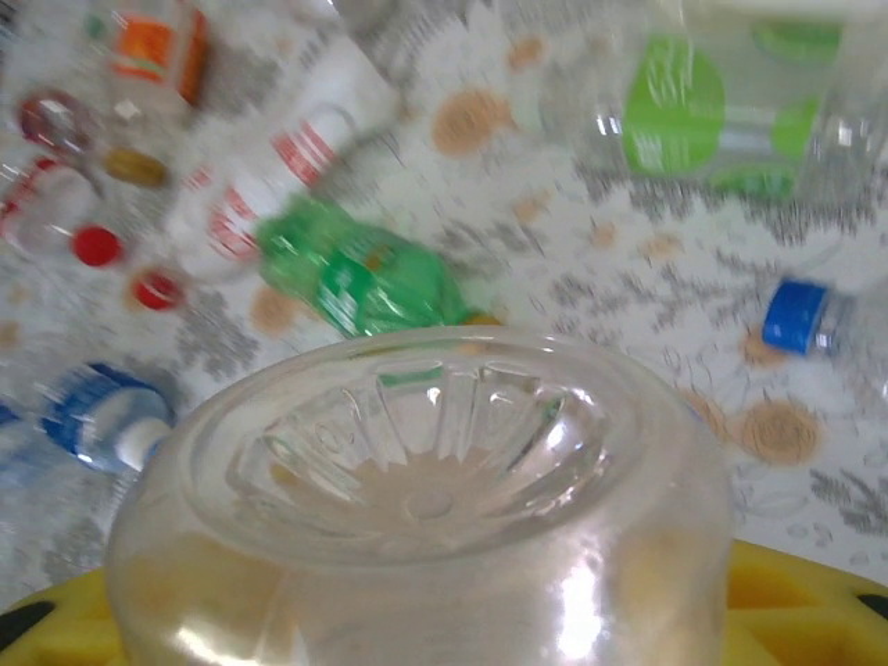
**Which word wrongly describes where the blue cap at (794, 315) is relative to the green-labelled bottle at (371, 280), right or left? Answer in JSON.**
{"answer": "left"}

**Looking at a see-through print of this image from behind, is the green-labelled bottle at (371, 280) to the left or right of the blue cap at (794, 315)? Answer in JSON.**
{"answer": "right"}

